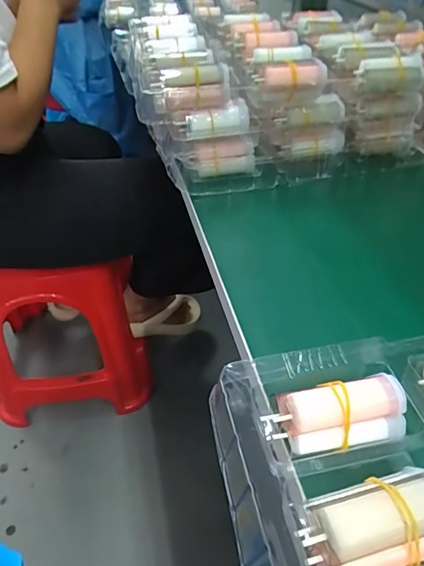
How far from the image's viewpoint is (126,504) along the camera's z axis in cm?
90.1

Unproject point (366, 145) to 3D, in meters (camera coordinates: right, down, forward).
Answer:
(0.176, -0.158, 0.481)

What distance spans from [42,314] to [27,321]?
0.163ft

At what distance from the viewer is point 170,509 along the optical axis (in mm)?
899

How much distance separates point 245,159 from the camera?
0.459 meters

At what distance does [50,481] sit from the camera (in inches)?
35.93

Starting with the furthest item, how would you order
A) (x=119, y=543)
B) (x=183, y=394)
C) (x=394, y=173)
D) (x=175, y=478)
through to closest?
(x=183, y=394) → (x=175, y=478) → (x=119, y=543) → (x=394, y=173)

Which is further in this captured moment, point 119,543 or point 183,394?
point 183,394

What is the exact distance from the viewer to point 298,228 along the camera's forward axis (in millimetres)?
523

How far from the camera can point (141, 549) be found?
849 mm

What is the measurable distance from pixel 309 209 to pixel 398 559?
0.385 m

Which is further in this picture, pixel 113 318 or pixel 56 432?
pixel 56 432

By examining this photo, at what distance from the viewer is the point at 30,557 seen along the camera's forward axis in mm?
815

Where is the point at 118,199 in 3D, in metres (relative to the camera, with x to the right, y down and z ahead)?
(-0.183, -0.163, 0.821)

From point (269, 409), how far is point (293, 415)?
0.83 inches

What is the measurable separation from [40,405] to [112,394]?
0.517 ft

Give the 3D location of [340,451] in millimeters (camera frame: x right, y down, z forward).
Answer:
(68, 90, 224)

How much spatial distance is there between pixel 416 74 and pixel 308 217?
7.17 inches

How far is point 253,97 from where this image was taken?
428 millimetres

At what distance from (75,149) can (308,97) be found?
0.724 m

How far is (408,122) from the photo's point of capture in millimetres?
472

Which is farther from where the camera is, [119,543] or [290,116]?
[119,543]

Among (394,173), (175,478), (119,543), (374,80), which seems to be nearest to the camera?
(374,80)
